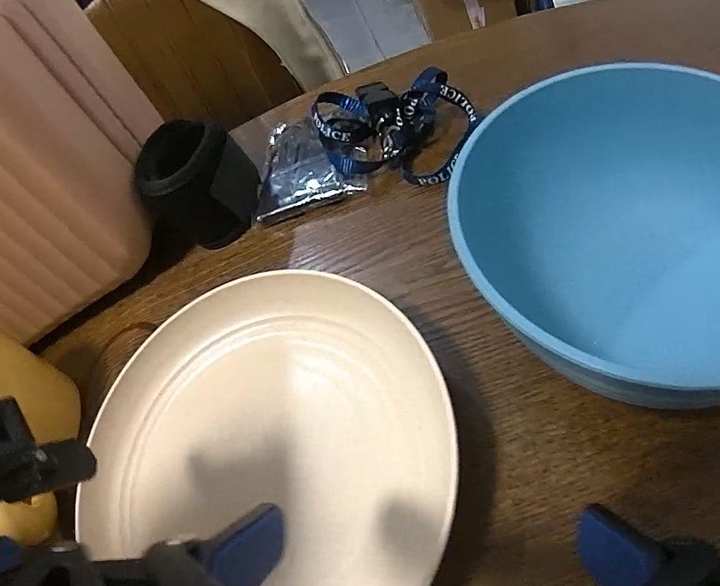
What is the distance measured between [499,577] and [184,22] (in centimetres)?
51.9

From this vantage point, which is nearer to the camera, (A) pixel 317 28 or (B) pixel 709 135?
(B) pixel 709 135

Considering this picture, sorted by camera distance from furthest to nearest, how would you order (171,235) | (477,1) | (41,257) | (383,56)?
(383,56), (477,1), (171,235), (41,257)

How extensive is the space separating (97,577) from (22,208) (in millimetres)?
271

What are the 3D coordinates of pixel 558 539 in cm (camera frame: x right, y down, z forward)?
(7.1, 8.8, 16.5)

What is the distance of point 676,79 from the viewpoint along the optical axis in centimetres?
17.7

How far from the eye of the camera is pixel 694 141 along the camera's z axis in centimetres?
18.5

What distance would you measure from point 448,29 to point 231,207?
1611 millimetres

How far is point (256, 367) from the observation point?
251 mm

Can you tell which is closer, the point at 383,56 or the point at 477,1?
the point at 477,1

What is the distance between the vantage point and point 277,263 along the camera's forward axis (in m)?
0.302

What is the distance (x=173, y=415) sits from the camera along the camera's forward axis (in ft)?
0.837

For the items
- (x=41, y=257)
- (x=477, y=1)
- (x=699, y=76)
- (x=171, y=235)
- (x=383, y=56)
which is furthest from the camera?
(x=383, y=56)

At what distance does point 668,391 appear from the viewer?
0.116 meters

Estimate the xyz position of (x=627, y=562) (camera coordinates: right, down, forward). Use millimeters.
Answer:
(53, 53, 85)

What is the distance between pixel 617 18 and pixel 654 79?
0.693 ft

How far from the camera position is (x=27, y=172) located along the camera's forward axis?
0.820 feet

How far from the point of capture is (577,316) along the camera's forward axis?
201mm

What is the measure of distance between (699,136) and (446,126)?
0.162 meters

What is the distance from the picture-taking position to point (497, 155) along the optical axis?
0.193 m

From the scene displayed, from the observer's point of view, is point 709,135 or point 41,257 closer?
point 709,135

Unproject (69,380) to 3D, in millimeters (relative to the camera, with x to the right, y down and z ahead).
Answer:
(-199, 50, 314)

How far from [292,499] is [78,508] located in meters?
0.118
